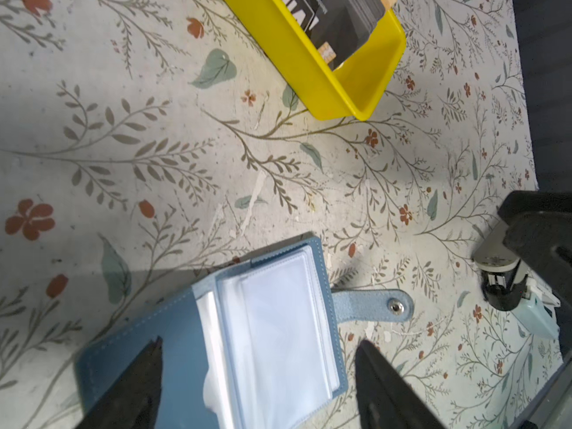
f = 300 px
sideways + vertical offset from gripper axis to the yellow tray at (337, 94)
=> Right 5.0 cm, then up 5.6 cm
What is the forward (approach-axis) distance from the jaw tips to the yellow tray at (337, 94)?
=> 12.3 cm
